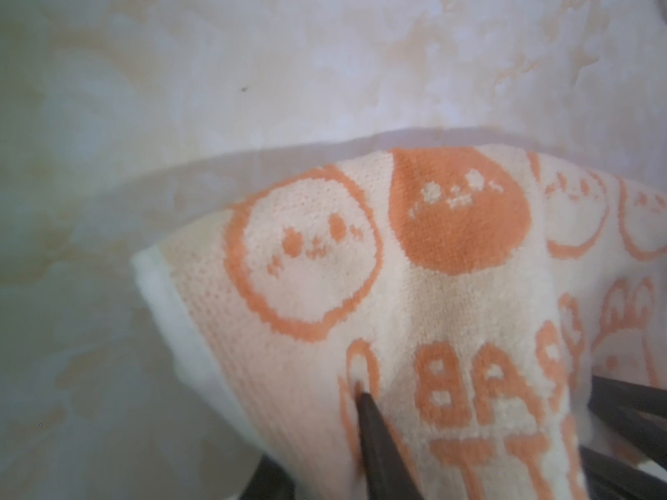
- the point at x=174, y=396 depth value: 8 cm
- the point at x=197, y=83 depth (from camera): 8 cm
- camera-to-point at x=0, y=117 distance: 7 cm
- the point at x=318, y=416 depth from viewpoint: 7 cm
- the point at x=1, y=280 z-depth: 7 cm
